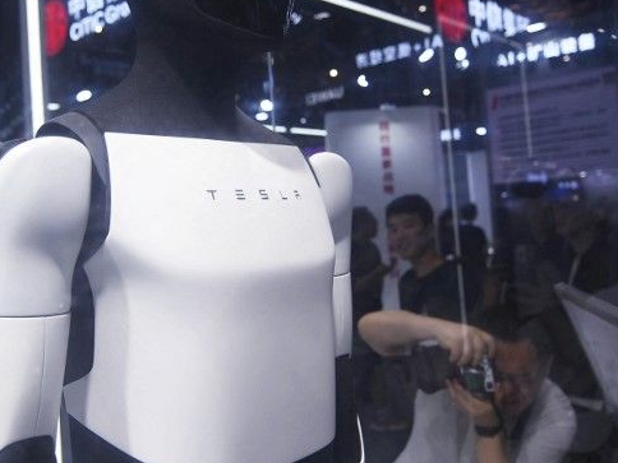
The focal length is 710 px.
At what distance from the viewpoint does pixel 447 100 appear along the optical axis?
7.15 ft

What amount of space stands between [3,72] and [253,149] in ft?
3.82

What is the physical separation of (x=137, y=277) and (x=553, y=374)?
4.19 feet

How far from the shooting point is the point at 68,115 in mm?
824

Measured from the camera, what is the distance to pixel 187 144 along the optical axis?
32.8 inches

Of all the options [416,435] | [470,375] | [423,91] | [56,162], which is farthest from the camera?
[423,91]

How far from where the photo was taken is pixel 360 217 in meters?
1.86

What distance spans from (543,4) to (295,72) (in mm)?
748

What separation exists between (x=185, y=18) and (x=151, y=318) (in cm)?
34

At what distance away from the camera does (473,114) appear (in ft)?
6.99

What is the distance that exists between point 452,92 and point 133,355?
164 cm

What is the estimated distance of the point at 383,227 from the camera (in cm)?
205

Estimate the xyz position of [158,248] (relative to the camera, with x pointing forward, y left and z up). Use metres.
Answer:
(0.76, 0.16, -0.02)

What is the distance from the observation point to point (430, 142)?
2.16 metres

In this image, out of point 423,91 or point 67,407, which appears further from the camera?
point 423,91

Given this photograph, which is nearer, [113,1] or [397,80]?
[113,1]

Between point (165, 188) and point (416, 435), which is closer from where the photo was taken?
point (165, 188)

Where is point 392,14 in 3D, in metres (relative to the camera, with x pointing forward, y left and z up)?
(2.27, -0.27, 0.69)

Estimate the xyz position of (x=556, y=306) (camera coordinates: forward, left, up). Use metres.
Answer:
(1.83, -0.66, -0.20)

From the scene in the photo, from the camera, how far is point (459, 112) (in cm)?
215

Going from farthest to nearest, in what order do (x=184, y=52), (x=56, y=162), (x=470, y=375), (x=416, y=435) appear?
(x=416, y=435), (x=470, y=375), (x=184, y=52), (x=56, y=162)

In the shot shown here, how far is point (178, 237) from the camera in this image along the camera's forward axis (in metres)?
0.77

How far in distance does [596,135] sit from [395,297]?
69 centimetres
